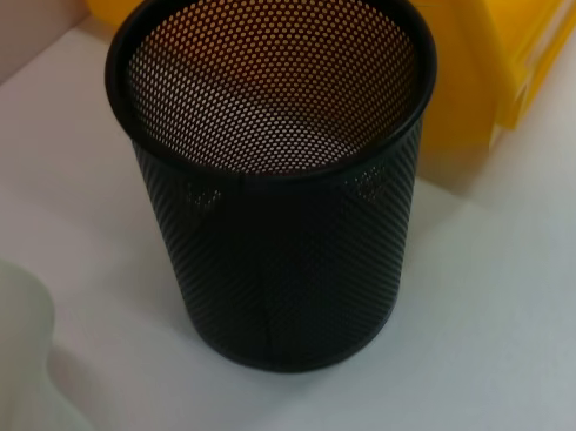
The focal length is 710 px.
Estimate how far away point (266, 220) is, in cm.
17.2
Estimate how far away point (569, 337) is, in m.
0.249
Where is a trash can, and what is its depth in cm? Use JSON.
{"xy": [272, 79], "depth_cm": 23.5}
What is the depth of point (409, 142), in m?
0.178
